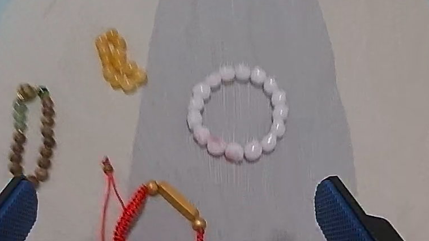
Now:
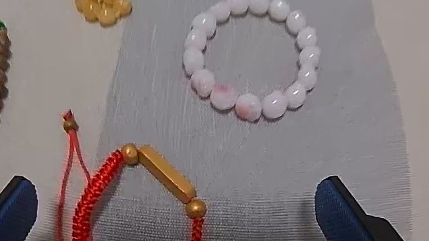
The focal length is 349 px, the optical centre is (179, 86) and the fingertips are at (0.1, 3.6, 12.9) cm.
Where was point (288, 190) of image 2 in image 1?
[264, 210]
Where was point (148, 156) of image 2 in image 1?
[165, 189]
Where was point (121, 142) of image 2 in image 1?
[146, 179]
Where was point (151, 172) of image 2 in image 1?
[167, 200]
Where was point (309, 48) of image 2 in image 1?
[280, 106]
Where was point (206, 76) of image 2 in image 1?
[204, 131]
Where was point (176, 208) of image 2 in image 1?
[185, 224]
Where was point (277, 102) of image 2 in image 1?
[255, 147]
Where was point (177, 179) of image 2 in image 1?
[185, 203]
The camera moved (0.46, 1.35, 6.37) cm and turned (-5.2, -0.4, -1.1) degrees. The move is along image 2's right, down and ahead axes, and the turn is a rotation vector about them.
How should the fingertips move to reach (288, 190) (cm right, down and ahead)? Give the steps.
In image 1: (264, 210)
Lens distortion: significant, but it mostly cancels in the depth
Without the rotation = (264, 210) rotated by (5.2, 0.4, 1.1) degrees = (262, 177)
Disparity in x = 262 - 288 = -26 px
Pixels from centre = 262 - 179 = 83 px
Depth = (focal length * move right - pixels from centre * move ahead) / disparity = (349 * 0.46 - 83 * 6.37) / (-26) = (160.54 - 528.71) / (-26) = -368.17 / (-26) = 14.2 cm
Right of the camera ~ 4.8 cm
Down from the camera ~ 4.5 cm
From the fingertips = (right, down, depth) - fingertips = (4.8, 4.5, 14.2) - (0.1, 3.6, 12.9) = (4.7, 0.9, 1.3) cm
Between the fingers? maybe
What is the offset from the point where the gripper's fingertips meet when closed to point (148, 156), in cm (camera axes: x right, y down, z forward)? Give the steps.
In image 1: (165, 189)
Lens distortion: small
Without the rotation = (165, 189) rotated by (5.2, 0.4, 1.1) degrees = (166, 155)
Disparity in x = 166 - 148 = 18 px
Pixels from centre = 166 - 179 = -13 px
Depth = (focal length * move right - pixels from centre * move ahead) / disparity = (349 * 0.46 - (-13) * 6.37) / 18 = (160.54 - (-82.81)) / 18 = 243.35 / 18 = 13.5 cm
Right of the camera = (x - centre x) * depth / focal length = (148 - 179) * 13.5 / 349 = -1.2 cm
Down from the camera = (y - centre y) * depth / focal length = (156 - 86) * 13.5 / 349 = 2.7 cm
From the fingertips = (right, down, depth) - fingertips = (-1.2, 2.7, 13.5) - (0.1, 3.6, 12.9) = (-1.3, -0.9, 0.6) cm
Between the fingers? maybe
